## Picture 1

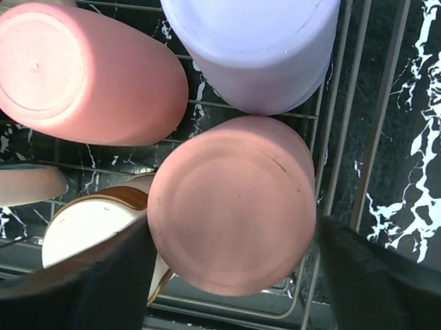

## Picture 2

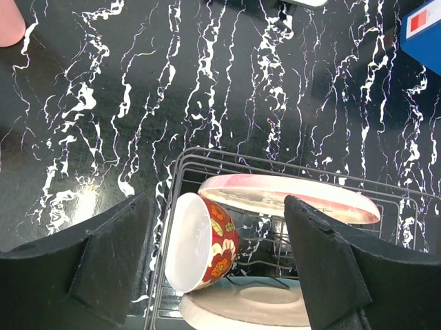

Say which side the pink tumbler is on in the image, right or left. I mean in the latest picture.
Left.

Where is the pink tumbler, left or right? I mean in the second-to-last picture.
Left.

